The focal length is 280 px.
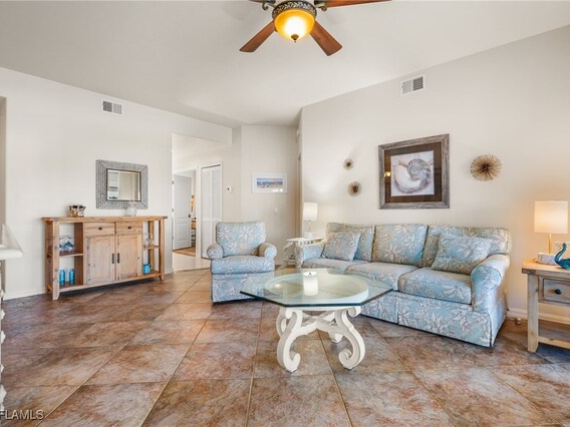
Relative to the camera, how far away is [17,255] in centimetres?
92

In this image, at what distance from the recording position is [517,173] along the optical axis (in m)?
2.83

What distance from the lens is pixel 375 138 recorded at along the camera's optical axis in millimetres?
3965

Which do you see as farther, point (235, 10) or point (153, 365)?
point (235, 10)

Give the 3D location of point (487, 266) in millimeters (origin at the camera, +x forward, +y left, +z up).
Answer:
(2239, -1651, -429)

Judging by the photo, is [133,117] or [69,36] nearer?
[69,36]

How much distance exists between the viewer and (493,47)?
2960 millimetres

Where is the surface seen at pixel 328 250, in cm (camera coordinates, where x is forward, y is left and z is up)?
(366, -58, -48)

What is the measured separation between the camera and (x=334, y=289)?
2.18 metres

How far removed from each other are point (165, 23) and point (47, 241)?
3170mm

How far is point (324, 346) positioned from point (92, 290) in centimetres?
355

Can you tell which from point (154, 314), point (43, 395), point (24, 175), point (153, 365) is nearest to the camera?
point (43, 395)

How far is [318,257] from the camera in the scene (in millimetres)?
3692

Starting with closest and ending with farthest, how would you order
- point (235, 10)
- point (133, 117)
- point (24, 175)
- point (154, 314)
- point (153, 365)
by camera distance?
point (153, 365)
point (235, 10)
point (154, 314)
point (24, 175)
point (133, 117)

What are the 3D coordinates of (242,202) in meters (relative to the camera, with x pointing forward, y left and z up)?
(5.69, 0.84, 0.21)

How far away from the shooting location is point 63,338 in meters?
2.55

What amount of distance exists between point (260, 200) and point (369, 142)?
8.28 feet

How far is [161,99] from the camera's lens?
4.52 m

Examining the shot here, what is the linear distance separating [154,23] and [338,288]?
115 inches

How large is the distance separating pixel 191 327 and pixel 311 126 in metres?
3.49

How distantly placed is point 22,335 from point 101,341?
2.56 ft

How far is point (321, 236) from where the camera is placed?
457 cm

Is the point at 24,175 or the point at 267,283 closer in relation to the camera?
the point at 267,283
